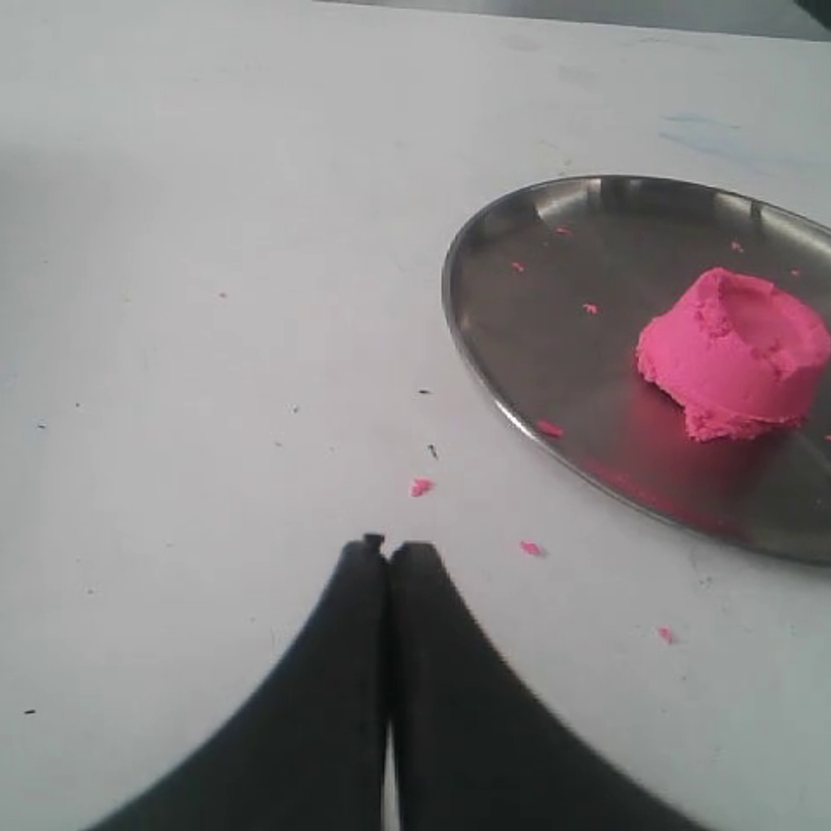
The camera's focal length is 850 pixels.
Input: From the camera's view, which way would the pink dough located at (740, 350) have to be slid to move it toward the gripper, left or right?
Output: Left
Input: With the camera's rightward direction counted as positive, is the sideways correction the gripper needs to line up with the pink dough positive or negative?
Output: Positive
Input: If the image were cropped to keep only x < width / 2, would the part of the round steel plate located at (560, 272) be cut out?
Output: Yes
